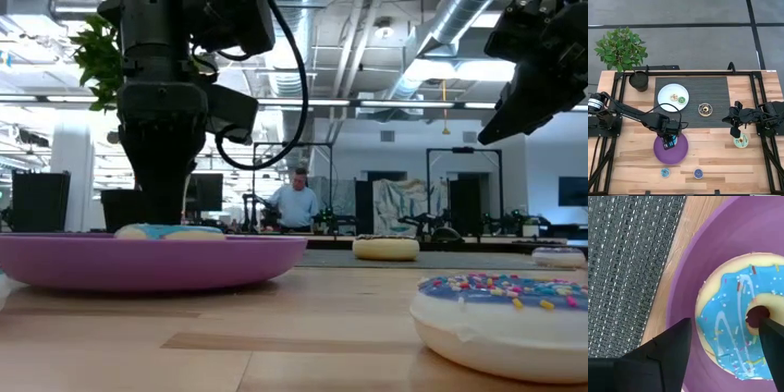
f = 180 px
> Based on this wrist cam shot, is the blue-iced donut at (761,315) left of where the TCP is now?
No
> Need depth of the blue-iced donut at (761,315) from the camera.
11.0 cm
